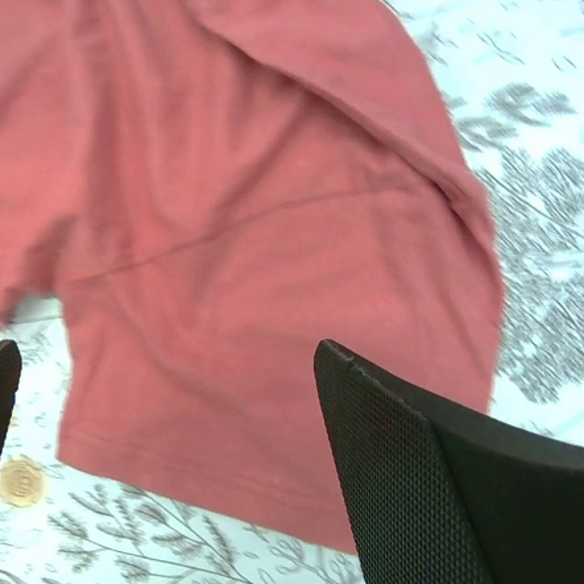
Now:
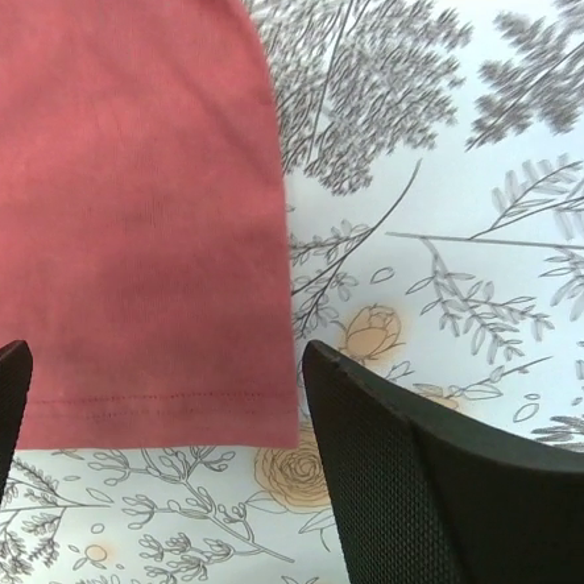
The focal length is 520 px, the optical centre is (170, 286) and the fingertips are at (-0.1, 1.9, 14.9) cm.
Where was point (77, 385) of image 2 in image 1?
[290, 478]
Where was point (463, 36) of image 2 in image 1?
out of view
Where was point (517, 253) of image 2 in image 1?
out of view
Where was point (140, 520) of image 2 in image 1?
out of view
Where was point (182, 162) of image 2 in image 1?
[425, 346]
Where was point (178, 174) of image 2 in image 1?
[420, 353]
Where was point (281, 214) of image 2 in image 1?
[485, 401]
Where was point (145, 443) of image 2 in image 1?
[327, 543]
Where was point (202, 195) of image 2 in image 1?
[433, 371]
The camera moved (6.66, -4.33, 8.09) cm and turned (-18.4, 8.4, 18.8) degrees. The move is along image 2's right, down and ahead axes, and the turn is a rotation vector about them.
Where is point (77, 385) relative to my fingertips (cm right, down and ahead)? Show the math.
Match in image 1: (290, 478)
Lens distortion: small
Without the rotation = (290, 478) rotated by (18.4, -8.4, -18.8) degrees = (233, 270)
Parallax in x = 233 - 77 = 156 px
Pixels from centre = 233 - 170 = 63 px
Depth = (focal length × move right - pixels from centre × move ahead) / parallax = (520 × 6.66 - 63 × 8.09) / 156 = (3463.2 - 509.67) / 156 = 2953.53 / 156 = 18.9 cm
Right of the camera = (x - centre x) × depth / focal length = (77 - 170) × 18.9 / 520 = -3.4 cm
Down from the camera = (y - centre y) × depth / focal length = (385 - 286) × 18.9 / 520 = 3.6 cm
From the fingertips = (right, down, depth) - fingertips = (-3.4, 3.6, 18.9) - (-0.1, 1.9, 14.9) = (-3.3, 1.7, 4.0) cm
Between the fingers? no
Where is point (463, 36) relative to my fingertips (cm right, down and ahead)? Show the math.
Match in image 1: out of view, so can't triangulate
Depth by eye ≈ 13.5 cm
Right of the camera = (x - centre x) × depth / focal length = (463 - 170) × 13.5 / 520 = 7.6 cm
Down from the camera = (y - centre y) × depth / focal length = (36 - 286) × 13.5 / 520 = -6.5 cm
From the fingertips = (right, down, depth) - fingertips = (7.6, -6.5, 13.5) - (-0.1, 1.9, 14.9) = (7.7, -8.4, -1.4) cm
Between the fingers? no
